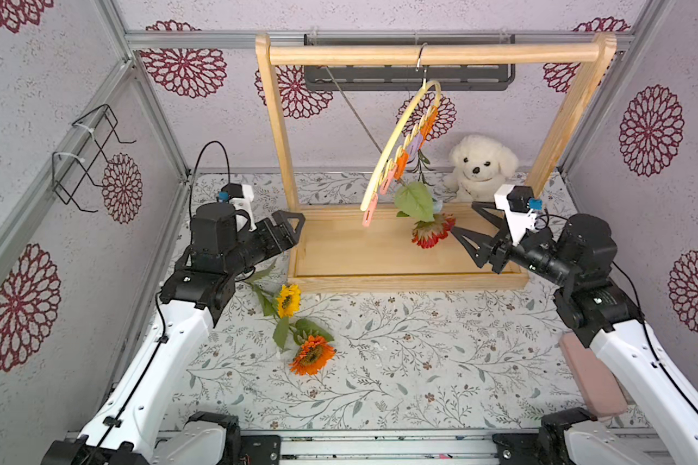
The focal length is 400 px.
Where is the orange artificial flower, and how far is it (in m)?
(315, 352), 0.844 m
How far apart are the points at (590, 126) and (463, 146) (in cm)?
40.4
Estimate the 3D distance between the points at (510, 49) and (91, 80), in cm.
83.7
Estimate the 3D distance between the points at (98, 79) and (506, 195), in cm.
88.0
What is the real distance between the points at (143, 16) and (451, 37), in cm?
70.1
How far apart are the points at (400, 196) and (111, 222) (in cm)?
67.0
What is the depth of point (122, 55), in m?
0.95
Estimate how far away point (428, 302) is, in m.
0.96
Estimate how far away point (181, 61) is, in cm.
100.2
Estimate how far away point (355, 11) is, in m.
0.91
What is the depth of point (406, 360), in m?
0.88
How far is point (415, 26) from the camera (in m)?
0.94
